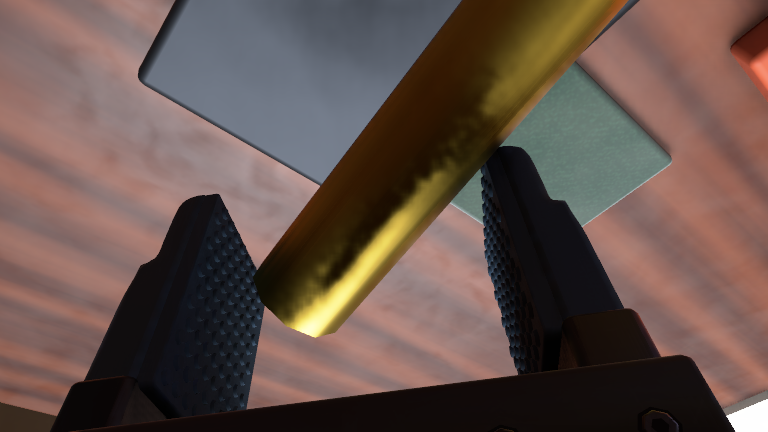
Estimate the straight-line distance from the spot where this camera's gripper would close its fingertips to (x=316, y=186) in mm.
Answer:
158

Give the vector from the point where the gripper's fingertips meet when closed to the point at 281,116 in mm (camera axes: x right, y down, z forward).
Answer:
(-33, -40, 54)

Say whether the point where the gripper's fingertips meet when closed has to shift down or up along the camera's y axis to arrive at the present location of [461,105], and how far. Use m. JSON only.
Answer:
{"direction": "up", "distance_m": 0.024}

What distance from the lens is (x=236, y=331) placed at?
11.8 cm

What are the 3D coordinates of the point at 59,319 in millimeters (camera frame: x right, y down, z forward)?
(-229, 73, 350)

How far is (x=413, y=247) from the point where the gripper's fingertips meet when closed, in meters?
0.193

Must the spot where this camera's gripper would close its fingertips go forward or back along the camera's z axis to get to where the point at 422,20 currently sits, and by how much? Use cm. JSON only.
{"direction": "forward", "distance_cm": 3.3}

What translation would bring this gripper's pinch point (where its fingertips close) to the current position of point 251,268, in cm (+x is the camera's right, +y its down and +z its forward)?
(-3.0, 1.1, 0.4)

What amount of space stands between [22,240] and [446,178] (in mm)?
304

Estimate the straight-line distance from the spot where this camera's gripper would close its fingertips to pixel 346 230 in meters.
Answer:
0.025

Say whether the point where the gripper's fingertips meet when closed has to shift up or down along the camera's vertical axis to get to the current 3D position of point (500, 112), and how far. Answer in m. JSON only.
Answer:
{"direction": "up", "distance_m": 0.023}

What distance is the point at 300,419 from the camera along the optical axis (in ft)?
0.214

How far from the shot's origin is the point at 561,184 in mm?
283

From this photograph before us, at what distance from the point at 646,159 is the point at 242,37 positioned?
22.3 cm

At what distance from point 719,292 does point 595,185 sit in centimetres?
17.4

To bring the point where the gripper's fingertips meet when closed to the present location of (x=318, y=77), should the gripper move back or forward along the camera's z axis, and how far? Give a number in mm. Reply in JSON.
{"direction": "forward", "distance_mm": 45}

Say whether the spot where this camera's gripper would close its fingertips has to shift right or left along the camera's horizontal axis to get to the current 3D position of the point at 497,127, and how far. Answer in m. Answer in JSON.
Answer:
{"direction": "right", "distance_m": 0.028}

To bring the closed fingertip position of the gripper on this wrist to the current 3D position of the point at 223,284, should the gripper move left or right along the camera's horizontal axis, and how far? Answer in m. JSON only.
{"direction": "left", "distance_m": 0.031}

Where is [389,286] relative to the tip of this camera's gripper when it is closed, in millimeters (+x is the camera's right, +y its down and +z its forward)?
(9, 46, 215)

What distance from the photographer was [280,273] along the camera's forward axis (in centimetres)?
11.3
